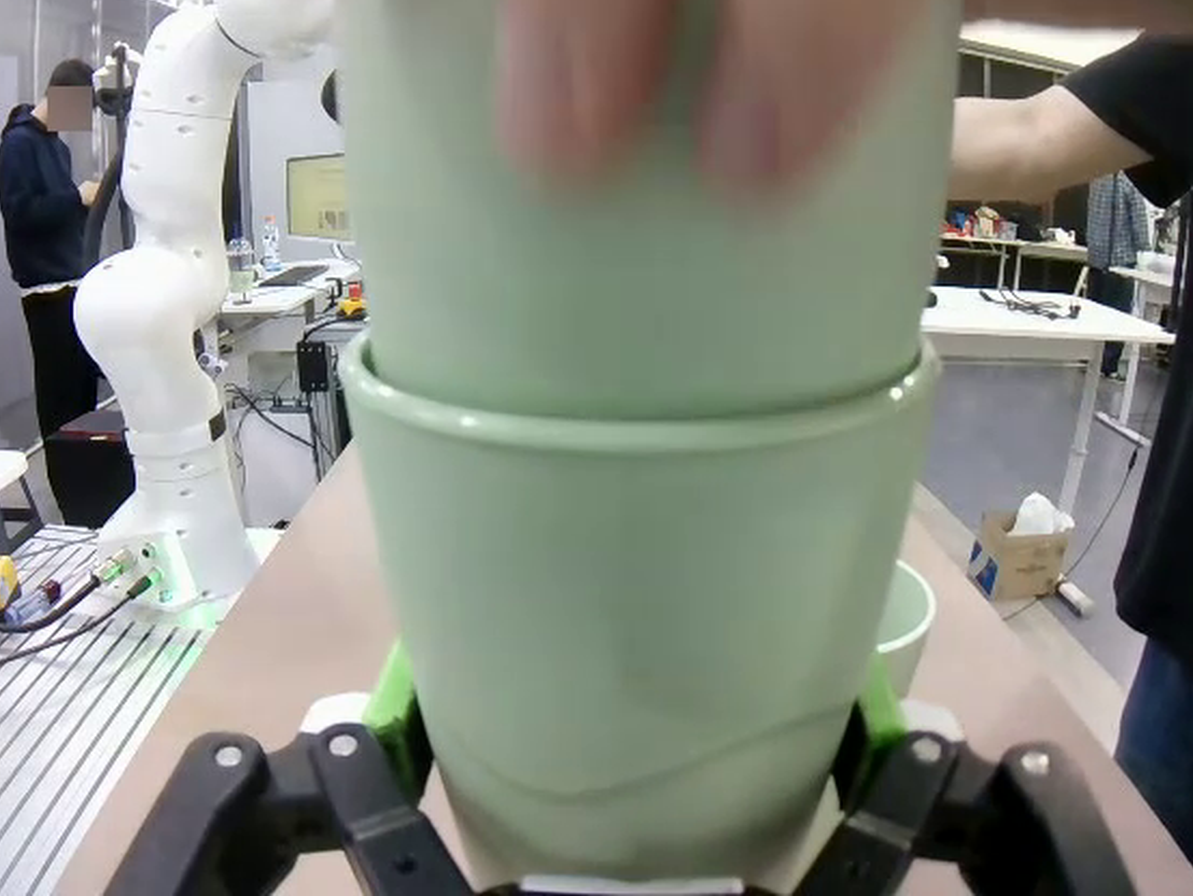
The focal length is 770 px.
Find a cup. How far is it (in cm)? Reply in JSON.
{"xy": [640, 604], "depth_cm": 8.4}
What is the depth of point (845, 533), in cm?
8.7
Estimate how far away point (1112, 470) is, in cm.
307.0
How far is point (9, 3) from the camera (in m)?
2.769
